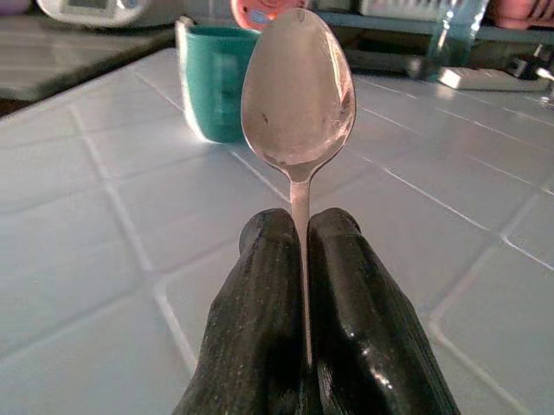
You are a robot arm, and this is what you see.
Tell me whether the surface at (488, 117) is closer to the camera than the surface at (515, 15). (yes/no)
=> Yes.
Give me the depth of the surface at (194, 56).
=> ~27.1 cm.
Depth of the surface at (74, 175) from the viewer?
=> ~25.8 cm.
what is distance of the surface at (415, 210) to the camera
=> ~25.4 cm.
hey which is further back, the surface at (312, 169) or the surface at (518, 385)
=> The surface at (518, 385).
Length of the straight line joining the surface at (488, 117) and the surface at (312, 169)?
=> ~44.0 cm.
